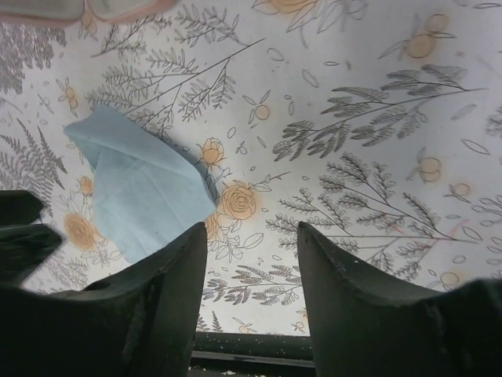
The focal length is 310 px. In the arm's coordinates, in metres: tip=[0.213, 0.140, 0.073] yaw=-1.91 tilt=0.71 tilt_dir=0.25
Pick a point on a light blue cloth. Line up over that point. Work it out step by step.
Light blue cloth: at (150, 195)
Going straight down, the gripper lands at: (291, 196)
Offset right in the picture ≈ -0.117 m
Offset up in the picture ≈ -0.013 m
Picture right, in the arm's axes = (cos(yaw), sin(yaw)) = (cos(-1.91), sin(-1.91)) = (-0.333, -0.943)
Picture up, in the arm's axes = (-sin(yaw), cos(yaw)) = (0.943, -0.333)
Move = offset right × picture right + offset up × picture up = -0.117 × (-0.333, -0.943) + (-0.013) × (0.943, -0.333) = (0.027, 0.115) m
New position = tip + move = (0.213, 0.140) + (0.027, 0.115) = (0.240, 0.255) m
Length of the move = √(0.027² + 0.115²) = 0.118 m
Lined up before moving (within 0.02 m)? 0.118 ≥ 0.02, so no
